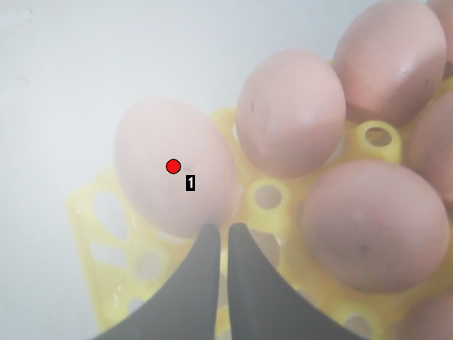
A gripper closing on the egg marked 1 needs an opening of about 1.6 in.
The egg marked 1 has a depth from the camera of 4.5 in.
